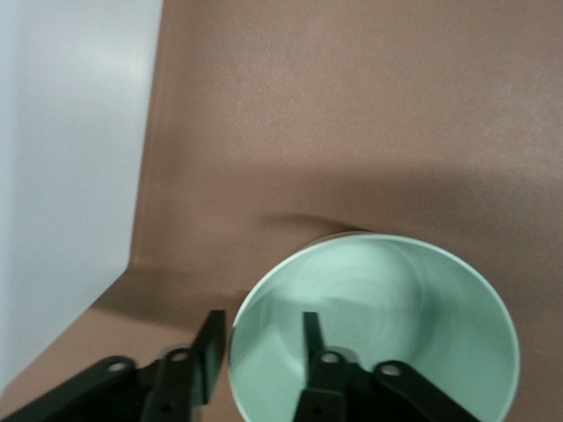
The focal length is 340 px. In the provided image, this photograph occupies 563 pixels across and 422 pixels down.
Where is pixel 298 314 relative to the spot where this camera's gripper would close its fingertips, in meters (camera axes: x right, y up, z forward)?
(0.018, 0.010, 0.016)

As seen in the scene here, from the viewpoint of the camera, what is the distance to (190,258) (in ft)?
0.595

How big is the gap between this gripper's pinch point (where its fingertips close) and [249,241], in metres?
0.051

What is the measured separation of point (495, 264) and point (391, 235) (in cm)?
5.4

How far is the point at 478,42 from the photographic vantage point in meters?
0.150

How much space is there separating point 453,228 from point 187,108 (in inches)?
5.64

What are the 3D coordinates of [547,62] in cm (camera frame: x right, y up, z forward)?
(11.7, 6.7, 15.0)

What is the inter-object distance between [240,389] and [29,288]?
89 mm

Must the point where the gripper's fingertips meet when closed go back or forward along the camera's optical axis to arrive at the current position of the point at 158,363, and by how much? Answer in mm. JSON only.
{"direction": "back", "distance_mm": 48}

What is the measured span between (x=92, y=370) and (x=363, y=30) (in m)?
0.171

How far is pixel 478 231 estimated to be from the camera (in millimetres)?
167

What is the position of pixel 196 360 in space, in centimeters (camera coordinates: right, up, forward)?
(-3.1, -5.1, 11.9)

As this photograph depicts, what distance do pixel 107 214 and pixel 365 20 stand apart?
5.68 inches

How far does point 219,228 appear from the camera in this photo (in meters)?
0.177

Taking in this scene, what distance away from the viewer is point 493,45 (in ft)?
0.493

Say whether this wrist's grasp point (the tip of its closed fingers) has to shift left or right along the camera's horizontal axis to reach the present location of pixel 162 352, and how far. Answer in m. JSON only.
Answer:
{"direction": "left", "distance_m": 0.033}

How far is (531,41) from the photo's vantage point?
0.149 meters

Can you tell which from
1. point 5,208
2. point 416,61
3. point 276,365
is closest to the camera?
point 5,208

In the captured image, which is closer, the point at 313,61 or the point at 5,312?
the point at 5,312

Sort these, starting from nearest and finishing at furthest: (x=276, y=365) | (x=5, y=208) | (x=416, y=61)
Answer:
(x=5, y=208) < (x=416, y=61) < (x=276, y=365)

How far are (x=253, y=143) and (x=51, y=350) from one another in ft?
0.560

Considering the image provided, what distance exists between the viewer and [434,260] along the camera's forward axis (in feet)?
0.533

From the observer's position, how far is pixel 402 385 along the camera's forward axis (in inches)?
3.99

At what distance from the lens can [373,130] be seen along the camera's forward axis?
0.530 feet

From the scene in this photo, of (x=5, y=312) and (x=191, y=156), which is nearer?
(x=5, y=312)

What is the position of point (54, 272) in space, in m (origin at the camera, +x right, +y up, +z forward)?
(-0.083, -0.021, 0.122)
